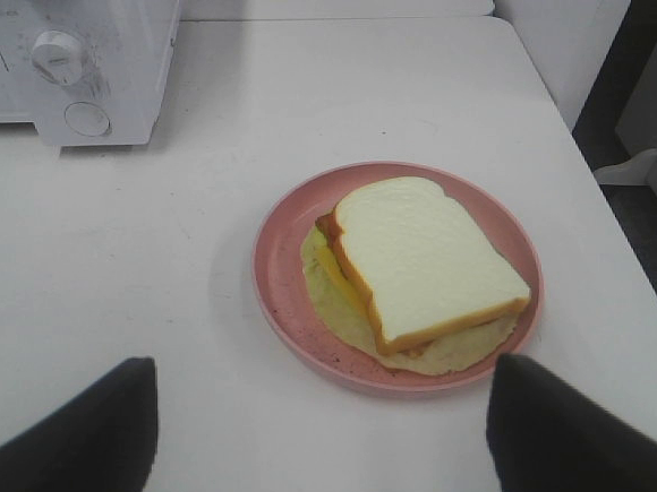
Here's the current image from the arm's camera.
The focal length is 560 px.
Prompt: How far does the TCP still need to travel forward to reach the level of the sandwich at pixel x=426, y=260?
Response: roughly 25.4 cm

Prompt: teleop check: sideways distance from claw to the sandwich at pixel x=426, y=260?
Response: right by 7.5 cm

